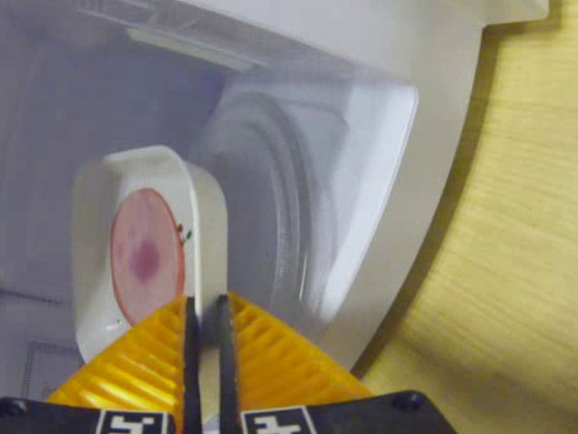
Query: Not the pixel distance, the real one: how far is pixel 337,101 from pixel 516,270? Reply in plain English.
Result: Somewhere around 0.119 metres.
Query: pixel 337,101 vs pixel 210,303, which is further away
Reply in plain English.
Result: That would be pixel 337,101.
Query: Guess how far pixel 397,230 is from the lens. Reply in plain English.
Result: Around 0.173 metres.
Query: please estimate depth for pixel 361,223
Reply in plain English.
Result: I'd estimate 0.171 metres.
